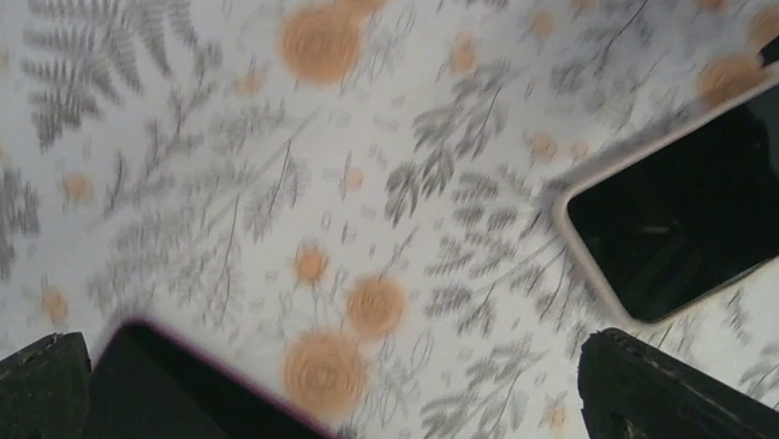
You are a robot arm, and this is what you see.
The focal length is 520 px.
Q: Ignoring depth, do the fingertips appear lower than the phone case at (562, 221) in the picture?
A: Yes.
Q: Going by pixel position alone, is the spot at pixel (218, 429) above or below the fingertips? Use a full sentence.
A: In the image, the spot at pixel (218, 429) is below the fingertips.
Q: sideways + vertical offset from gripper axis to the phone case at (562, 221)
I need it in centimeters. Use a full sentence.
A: The alignment correction needed for the phone case at (562, 221) in the gripper frame is 11.5 cm right and 5.9 cm down.
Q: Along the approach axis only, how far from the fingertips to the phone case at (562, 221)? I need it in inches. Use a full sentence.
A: Along where the gripper points, the separation between its tips and the phone case at (562, 221) is 6.0 in.
